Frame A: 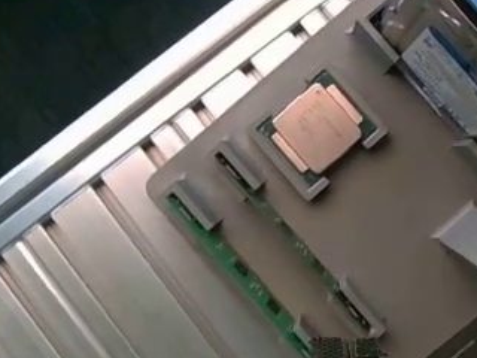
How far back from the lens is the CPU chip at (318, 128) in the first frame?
About 345 millimeters from the camera.
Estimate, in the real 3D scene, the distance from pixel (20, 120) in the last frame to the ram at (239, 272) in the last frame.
1049 millimeters or so.
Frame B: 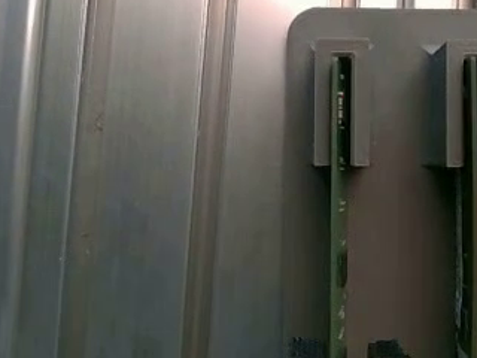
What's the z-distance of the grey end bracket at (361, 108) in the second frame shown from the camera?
158 millimeters or so.
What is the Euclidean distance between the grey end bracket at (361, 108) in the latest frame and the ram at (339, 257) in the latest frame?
Straight line: 41 millimeters.
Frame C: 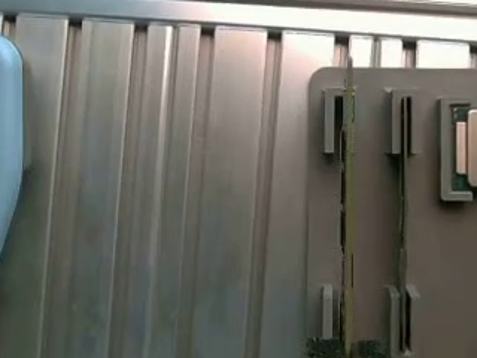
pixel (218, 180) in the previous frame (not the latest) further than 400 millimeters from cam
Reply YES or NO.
NO.
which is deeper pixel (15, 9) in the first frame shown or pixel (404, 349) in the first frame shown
Pixel (15, 9) in the first frame shown is more distant.
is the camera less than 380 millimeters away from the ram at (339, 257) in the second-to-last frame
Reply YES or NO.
YES.
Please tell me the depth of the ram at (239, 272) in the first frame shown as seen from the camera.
I'd say 351 millimeters.
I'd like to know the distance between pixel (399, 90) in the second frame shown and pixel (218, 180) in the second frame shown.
65 millimeters
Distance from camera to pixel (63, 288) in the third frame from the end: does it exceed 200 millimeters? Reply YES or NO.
YES.
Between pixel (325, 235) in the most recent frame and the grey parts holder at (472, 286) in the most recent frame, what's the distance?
88 millimeters or so.
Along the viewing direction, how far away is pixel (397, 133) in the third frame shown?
305 millimeters or so.
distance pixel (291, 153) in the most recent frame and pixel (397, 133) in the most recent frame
Looks like 65 millimeters.
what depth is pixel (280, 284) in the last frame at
Close to 344 millimeters.
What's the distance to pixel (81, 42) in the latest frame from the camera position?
Its depth is about 359 millimeters.
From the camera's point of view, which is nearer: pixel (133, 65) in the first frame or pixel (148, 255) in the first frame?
Pixel (148, 255) in the first frame, by the look of it.
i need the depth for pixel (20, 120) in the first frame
It's about 1282 millimeters away.
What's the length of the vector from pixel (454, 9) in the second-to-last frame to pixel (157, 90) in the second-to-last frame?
It comes to 99 millimeters.
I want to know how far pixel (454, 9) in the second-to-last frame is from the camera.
176 millimeters or so.
